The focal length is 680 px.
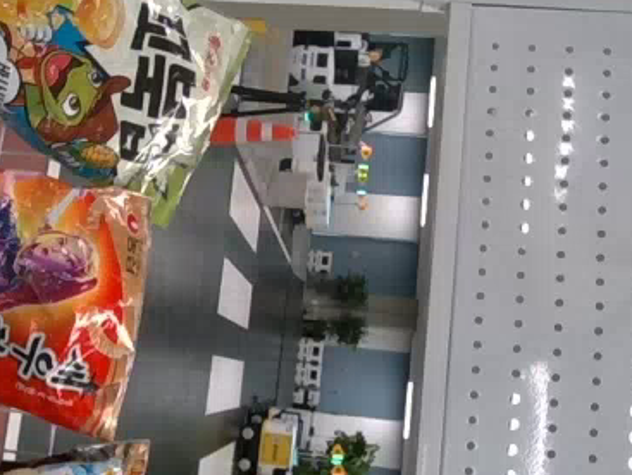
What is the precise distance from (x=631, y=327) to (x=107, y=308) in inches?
13.10

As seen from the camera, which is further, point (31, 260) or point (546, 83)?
point (546, 83)

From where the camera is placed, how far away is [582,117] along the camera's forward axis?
1.550 feet

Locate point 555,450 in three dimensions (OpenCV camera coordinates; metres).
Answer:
(0.149, 0.134, 0.430)

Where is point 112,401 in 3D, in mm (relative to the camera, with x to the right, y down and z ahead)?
(-135, 110, 438)

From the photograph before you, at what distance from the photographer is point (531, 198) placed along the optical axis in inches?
18.27

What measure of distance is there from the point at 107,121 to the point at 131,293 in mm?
115

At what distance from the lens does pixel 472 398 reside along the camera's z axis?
437mm

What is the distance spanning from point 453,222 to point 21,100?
285 millimetres

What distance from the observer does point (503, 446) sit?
0.43 meters

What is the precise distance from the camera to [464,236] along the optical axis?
459mm

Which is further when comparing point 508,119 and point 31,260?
point 508,119

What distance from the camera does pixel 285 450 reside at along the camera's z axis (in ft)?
21.10

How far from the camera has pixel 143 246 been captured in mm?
463

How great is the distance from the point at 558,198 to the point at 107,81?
306 millimetres

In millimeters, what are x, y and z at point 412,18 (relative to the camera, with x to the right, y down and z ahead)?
(71, -165, 527)

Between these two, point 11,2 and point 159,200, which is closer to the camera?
point 11,2

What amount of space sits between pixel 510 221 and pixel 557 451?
0.492ft

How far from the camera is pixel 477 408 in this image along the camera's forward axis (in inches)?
17.16

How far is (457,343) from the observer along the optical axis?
444 millimetres

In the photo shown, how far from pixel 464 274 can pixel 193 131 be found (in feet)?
0.71
